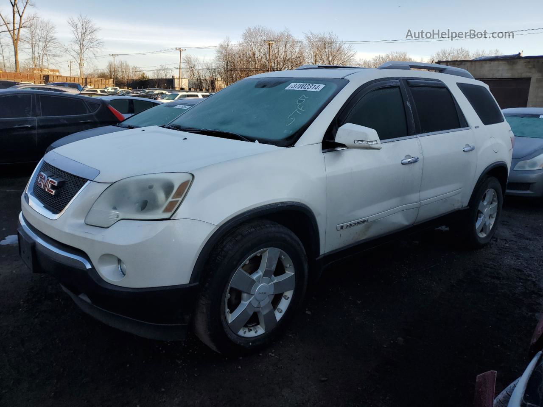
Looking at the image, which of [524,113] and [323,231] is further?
[524,113]

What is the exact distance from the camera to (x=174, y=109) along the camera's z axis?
24.0 ft

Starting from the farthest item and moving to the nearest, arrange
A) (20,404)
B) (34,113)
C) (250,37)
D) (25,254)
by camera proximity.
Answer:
(250,37)
(34,113)
(25,254)
(20,404)

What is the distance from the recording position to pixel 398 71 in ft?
11.9

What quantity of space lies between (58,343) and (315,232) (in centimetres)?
176

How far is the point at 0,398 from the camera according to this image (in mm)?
2244

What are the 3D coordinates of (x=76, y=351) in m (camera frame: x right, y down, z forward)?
(-1.19, 0.90, 2.65)

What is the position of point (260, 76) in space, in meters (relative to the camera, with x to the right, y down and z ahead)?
(-0.10, -1.11, 3.82)

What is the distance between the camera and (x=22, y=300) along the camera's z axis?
322cm

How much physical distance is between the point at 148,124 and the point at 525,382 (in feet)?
21.0

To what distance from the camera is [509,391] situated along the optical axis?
5.08 ft

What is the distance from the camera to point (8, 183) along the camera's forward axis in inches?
275

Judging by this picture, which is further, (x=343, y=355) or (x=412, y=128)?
(x=412, y=128)

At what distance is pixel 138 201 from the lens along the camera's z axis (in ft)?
7.39

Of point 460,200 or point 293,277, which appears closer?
point 293,277

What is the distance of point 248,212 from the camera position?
241cm

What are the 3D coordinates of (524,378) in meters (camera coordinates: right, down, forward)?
(0.85, 0.58, 1.46)

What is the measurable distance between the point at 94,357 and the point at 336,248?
1687 mm

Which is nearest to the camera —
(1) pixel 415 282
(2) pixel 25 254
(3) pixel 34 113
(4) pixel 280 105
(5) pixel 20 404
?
(5) pixel 20 404

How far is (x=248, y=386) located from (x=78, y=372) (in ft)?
3.18

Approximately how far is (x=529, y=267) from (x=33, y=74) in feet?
178

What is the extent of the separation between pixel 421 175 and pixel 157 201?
2225mm

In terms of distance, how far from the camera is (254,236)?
243 centimetres
